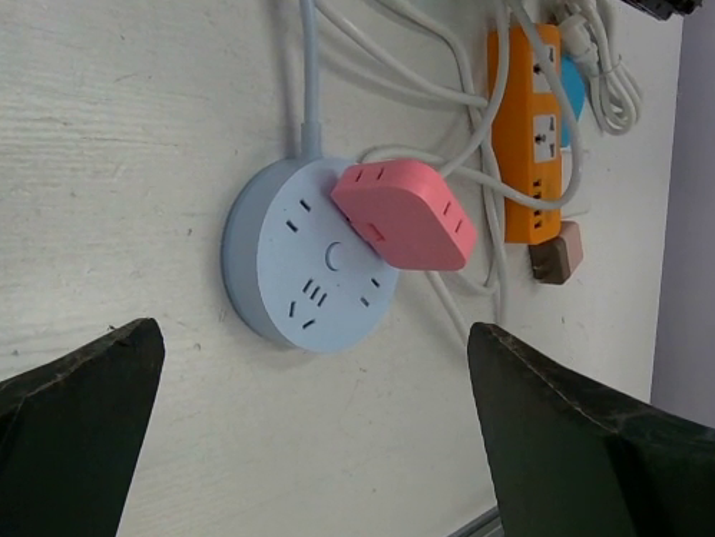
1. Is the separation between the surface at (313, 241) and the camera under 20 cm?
no
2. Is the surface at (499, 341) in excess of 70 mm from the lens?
yes
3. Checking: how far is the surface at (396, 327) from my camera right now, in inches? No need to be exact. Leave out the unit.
15
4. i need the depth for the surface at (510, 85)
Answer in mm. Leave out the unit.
405
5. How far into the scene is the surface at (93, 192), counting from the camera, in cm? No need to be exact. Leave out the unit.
23
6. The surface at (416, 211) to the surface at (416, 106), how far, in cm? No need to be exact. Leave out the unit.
14
